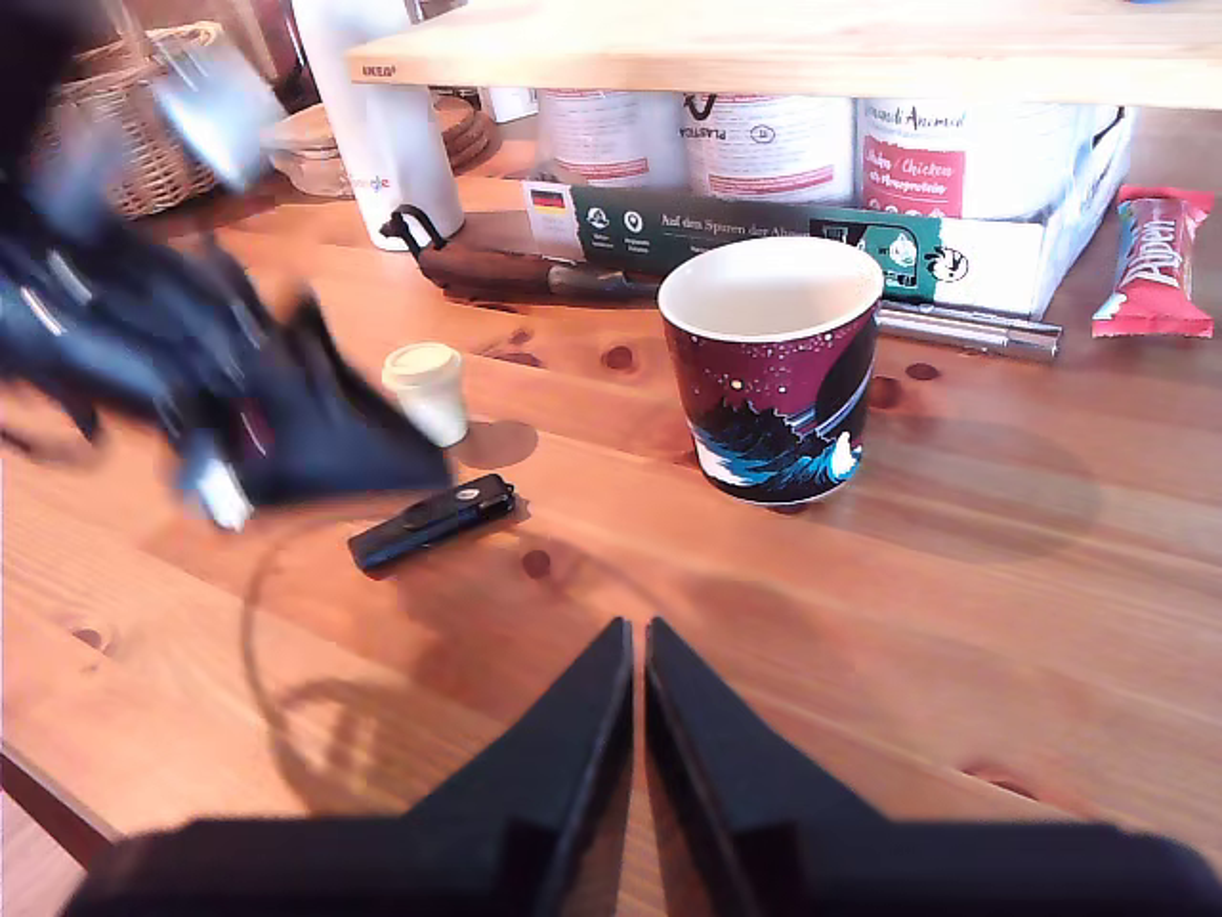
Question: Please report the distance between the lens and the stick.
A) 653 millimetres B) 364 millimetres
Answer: B)

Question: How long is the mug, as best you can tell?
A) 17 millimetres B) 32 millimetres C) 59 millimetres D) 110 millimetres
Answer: D)

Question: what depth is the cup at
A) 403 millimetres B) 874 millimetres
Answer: A)

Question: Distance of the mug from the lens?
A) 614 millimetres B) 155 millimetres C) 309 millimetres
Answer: C)

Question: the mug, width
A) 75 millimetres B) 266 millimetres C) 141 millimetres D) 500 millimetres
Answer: A)

